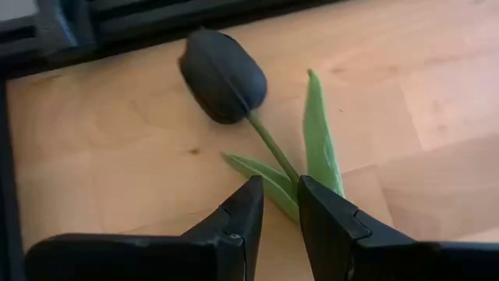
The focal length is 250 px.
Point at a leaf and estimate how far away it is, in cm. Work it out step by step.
Location: (323, 168)
Edges: (304, 138), (329, 132)
Span in the image = sqrt((329 - 304)**2 + (138 - 132)**2) = 26 px
Actual span ~ 1.4 cm
Distance = focal length * actual span / span in the image = 250 * 1.4 / 26 = 13.5 cm
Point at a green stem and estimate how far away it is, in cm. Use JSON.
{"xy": [253, 119], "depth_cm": 13.1}
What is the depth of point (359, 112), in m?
0.145
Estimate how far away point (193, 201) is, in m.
0.134
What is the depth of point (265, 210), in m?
0.133
